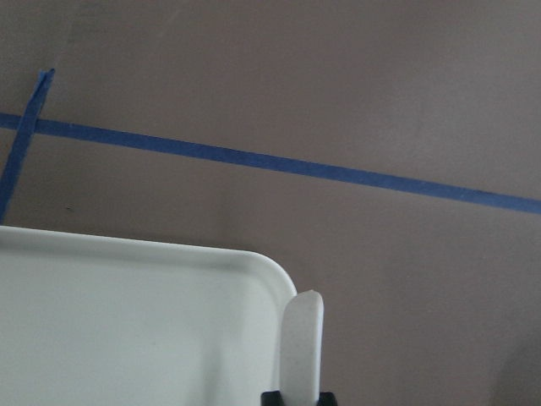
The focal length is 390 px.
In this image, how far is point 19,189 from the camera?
0.238 m

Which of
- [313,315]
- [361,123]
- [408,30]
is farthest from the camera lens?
[408,30]

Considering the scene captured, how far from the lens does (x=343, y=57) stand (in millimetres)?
287

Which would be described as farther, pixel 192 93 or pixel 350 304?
pixel 192 93

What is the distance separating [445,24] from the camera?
30.6 centimetres

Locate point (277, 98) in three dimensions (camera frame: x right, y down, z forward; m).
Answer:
(0.005, -0.074, 0.273)

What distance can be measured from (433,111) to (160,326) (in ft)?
0.769

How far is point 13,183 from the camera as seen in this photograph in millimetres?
238

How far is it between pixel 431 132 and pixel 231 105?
0.143 meters

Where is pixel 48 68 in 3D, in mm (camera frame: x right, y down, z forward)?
(-148, -91, 261)

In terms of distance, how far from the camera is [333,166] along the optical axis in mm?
264

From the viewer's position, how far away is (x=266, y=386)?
22.2 centimetres

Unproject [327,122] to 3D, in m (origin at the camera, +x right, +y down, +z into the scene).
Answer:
(0.039, -0.058, 0.273)

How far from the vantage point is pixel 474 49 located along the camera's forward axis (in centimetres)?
30.3

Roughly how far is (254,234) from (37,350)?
136mm

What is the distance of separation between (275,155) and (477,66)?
0.175 meters

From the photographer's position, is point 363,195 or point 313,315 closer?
point 313,315

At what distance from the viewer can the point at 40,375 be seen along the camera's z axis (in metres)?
0.211

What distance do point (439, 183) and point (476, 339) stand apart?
4.02 inches

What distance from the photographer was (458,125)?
0.284 m

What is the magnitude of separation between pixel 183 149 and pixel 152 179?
0.093ft

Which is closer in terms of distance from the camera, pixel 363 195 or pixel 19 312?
pixel 19 312

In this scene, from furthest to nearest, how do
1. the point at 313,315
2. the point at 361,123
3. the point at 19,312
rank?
the point at 361,123, the point at 19,312, the point at 313,315
